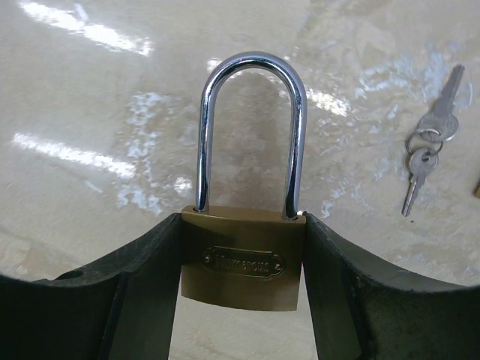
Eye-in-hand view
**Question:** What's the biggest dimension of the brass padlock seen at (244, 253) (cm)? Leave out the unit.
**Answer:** 11.3

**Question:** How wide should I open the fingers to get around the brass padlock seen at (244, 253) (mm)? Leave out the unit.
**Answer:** 46

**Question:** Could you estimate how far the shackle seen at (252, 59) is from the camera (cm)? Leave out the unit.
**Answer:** 12.6

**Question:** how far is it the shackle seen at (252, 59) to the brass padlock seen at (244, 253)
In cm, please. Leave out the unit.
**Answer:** 8.4

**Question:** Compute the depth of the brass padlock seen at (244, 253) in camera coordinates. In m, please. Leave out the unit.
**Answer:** 0.129

